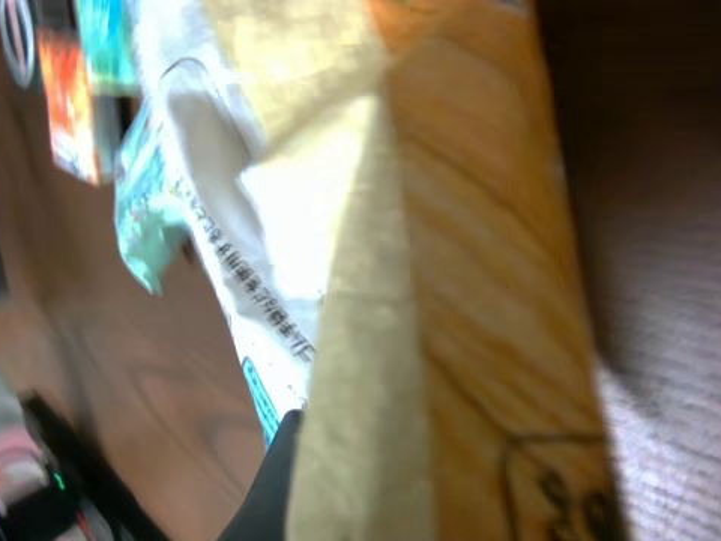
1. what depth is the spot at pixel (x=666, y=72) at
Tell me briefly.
It's roughly 11.6 centimetres from the lens.
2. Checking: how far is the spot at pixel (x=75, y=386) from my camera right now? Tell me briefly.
Estimated at 47.8 centimetres.
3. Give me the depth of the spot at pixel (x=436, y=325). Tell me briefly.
Maybe 7.4 centimetres.
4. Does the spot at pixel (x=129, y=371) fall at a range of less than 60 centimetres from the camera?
Yes
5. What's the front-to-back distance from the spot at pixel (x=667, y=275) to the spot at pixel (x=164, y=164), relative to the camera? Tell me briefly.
My estimate is 6.8 centimetres.
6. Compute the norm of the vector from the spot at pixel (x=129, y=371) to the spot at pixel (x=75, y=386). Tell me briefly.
Approximately 16.4 centimetres.
